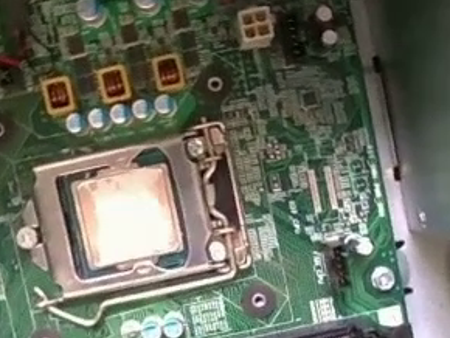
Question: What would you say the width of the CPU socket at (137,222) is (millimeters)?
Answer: 51

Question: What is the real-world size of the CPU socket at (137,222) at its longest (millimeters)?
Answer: 72

